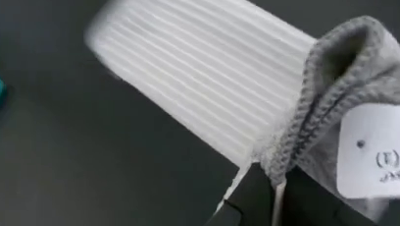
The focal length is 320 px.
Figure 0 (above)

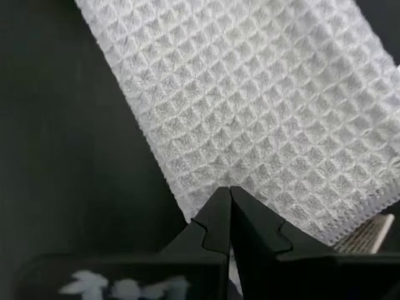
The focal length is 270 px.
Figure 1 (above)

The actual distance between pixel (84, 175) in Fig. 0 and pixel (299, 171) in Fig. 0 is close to 21 centimeters.
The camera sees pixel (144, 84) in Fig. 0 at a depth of 25 centimeters.
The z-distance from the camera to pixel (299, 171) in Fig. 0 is 9 centimeters.
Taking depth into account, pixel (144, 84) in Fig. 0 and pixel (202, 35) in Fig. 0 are 6 centimeters apart.
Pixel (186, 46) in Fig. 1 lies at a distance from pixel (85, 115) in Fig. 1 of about 5 centimeters.
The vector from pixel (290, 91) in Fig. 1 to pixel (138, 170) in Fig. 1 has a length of 7 centimeters.
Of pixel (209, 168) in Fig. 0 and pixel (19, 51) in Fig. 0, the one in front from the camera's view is pixel (209, 168) in Fig. 0.
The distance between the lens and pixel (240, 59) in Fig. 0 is 23 centimeters.
